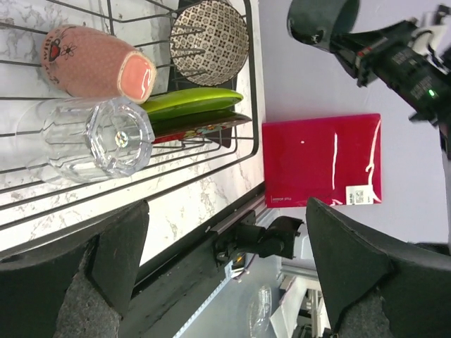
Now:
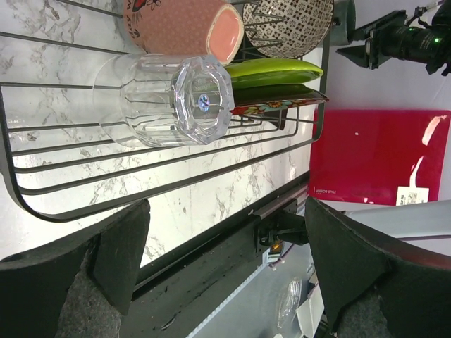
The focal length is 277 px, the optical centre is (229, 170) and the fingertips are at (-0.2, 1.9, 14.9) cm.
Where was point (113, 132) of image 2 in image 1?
[42, 173]
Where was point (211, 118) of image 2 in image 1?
[132, 151]
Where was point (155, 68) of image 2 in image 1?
[71, 113]
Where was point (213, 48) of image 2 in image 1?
[126, 89]
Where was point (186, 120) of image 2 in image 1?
[103, 157]
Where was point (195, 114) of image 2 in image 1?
[114, 150]
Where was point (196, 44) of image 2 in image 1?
[109, 87]
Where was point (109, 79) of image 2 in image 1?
[33, 124]
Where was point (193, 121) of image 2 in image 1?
[110, 157]
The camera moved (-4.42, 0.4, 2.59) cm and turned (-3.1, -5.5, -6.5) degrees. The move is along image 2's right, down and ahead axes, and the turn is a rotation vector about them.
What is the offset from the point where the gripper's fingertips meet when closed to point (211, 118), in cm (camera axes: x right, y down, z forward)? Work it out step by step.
Match in image 1: (132, 151)
Lens distortion: small
With the camera's turn undone = (132, 151) rotated by (3.1, 5.5, 6.5) degrees = (164, 127)
Shift in x = 164 - 211 = -47 px
Pixels from centre = 164 - 229 = -65 px
Depth = (focal length * move right - pixels from centre * move ahead) / shift = (277 * (-4.42) - (-65) * 2.59) / (-47) = (-1224.34 - (-168.35)) / (-47) = -1055.99 / (-47) = 22.5 cm
Right of the camera = (x - centre x) * depth / focal length = (211 - 229) * 22.5 / 277 = -1.5 cm
Down from the camera = (y - centre y) * depth / focal length = (118 - 170) * 22.5 / 277 = -4.2 cm
Offset = (right, down, depth) - fingertips = (-1.5, -4.2, 22.5) - (-0.2, 1.9, 14.9) = (-1.3, -6.1, 7.6) cm
If I closed now, would that point be between the fingertips? no
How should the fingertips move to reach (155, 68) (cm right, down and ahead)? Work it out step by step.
Match in image 1: (71, 113)
Lens distortion: small
With the camera's turn undone = (71, 113) rotated by (3.1, 5.5, 6.5) degrees = (110, 85)
Shift in x = 110 - 155 = -45 px
Pixels from centre = 110 - 229 = -119 px
Depth = (focal length * move right - pixels from centre * move ahead) / shift = (277 * (-4.42) - (-119) * 2.59) / (-45) = (-1224.34 - (-308.21)) / (-45) = -916.13 / (-45) = 20.4 cm
Right of the camera = (x - centre x) * depth / focal length = (155 - 229) * 20.4 / 277 = -5.4 cm
Down from the camera = (y - centre y) * depth / focal length = (68 - 170) * 20.4 / 277 = -7.5 cm
Offset = (right, down, depth) - fingertips = (-5.4, -7.5, 20.4) - (-0.2, 1.9, 14.9) = (-5.2, -9.4, 5.5) cm
If I closed now, would that point be between the fingertips? no
